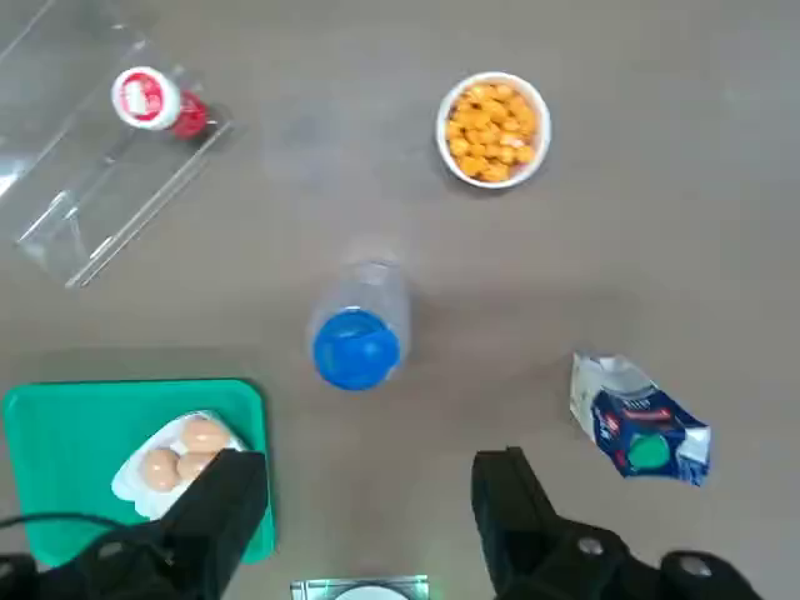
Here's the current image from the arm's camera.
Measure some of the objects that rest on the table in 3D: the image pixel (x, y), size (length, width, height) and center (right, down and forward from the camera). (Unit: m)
clear plastic container: [359, 330]; [0.077, 0.071, 0.250]; [-0.029, 0.009, 0.483] m

